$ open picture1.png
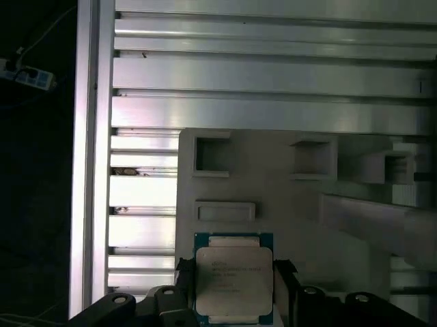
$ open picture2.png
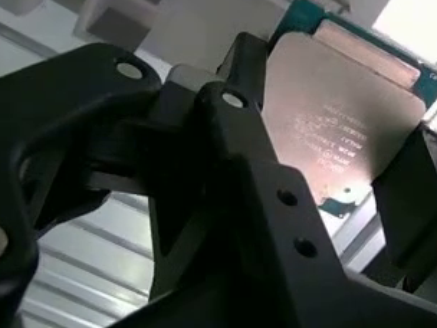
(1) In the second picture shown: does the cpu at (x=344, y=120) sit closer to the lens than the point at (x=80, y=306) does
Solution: yes
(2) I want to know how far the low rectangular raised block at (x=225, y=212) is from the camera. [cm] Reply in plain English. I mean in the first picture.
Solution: I'd say 25.3 centimetres.
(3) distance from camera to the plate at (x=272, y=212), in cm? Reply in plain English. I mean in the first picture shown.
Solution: 26.7 centimetres, roughly.
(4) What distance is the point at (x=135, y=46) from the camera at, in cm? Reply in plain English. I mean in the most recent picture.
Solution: Looks like 31.7 centimetres.
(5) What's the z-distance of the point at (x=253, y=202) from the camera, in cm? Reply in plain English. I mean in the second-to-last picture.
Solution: I'd estimate 26.7 centimetres.
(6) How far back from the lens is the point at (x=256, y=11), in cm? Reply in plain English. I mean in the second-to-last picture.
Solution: It's roughly 27.7 centimetres from the lens.
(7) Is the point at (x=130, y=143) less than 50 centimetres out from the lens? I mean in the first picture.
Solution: yes
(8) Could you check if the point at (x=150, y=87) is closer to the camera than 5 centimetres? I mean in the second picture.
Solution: no
